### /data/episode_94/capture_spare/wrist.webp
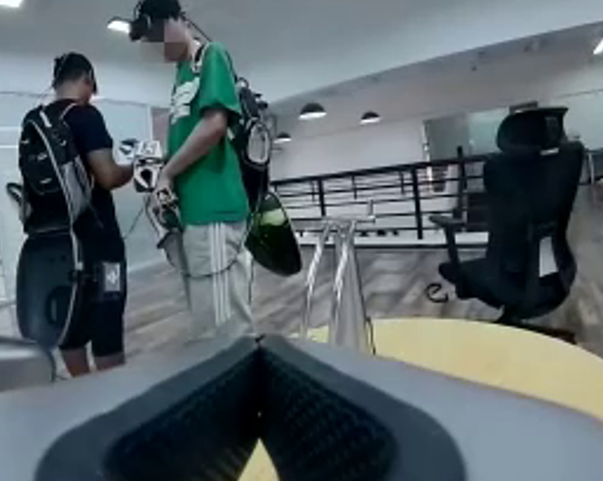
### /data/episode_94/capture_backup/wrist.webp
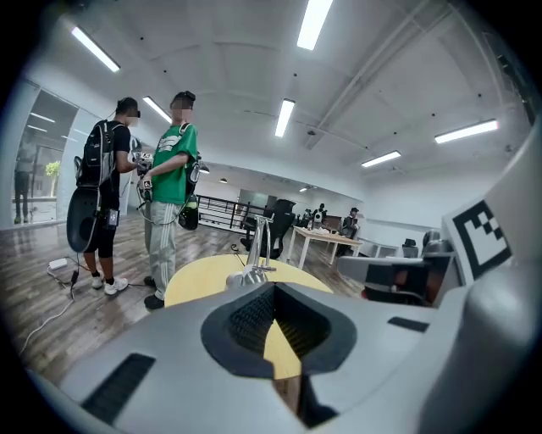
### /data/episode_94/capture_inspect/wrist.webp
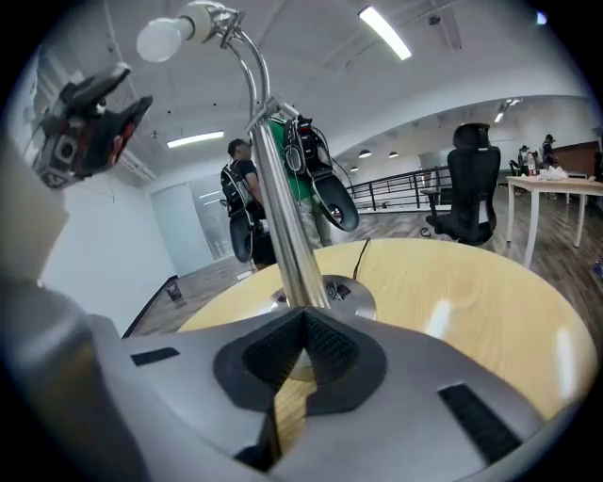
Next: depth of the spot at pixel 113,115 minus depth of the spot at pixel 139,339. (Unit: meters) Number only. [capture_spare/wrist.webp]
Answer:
1.72
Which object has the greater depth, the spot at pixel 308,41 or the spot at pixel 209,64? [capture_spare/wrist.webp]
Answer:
spot at pixel 308,41
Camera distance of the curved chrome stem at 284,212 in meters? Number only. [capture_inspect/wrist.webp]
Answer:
0.13
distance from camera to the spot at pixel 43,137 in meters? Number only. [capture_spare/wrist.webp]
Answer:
1.03
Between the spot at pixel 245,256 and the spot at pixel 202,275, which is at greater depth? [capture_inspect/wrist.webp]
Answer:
spot at pixel 202,275
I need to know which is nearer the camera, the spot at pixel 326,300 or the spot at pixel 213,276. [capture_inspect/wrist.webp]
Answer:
spot at pixel 326,300
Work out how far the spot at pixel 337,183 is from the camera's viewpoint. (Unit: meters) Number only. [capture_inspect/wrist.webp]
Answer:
0.99
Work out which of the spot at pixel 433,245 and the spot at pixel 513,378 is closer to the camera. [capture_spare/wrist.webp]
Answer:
spot at pixel 513,378
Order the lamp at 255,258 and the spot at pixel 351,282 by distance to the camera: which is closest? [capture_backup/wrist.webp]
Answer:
lamp at 255,258
